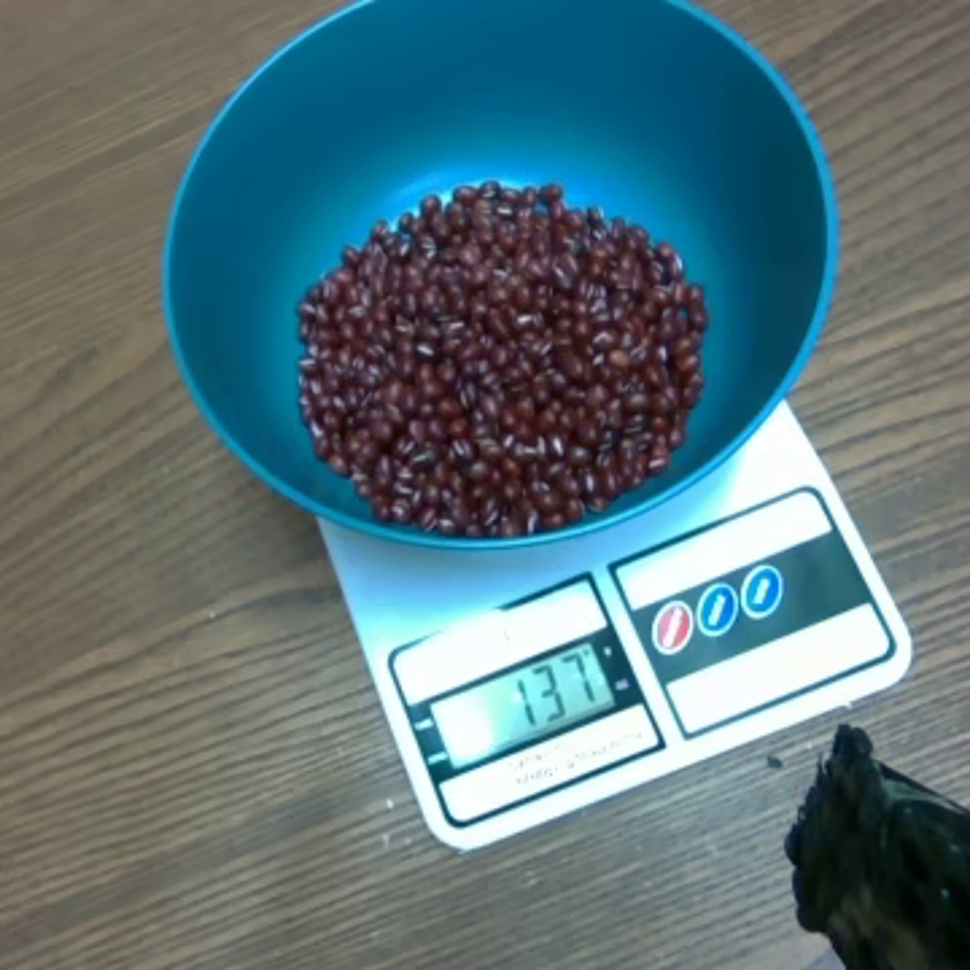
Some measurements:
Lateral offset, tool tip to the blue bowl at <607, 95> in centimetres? right: 6.1
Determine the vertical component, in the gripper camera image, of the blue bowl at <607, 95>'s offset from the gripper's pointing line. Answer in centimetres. up: 6.3
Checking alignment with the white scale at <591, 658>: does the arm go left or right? right
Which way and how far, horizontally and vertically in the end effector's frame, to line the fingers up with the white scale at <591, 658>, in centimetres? right: 5.7, then down: 9.0
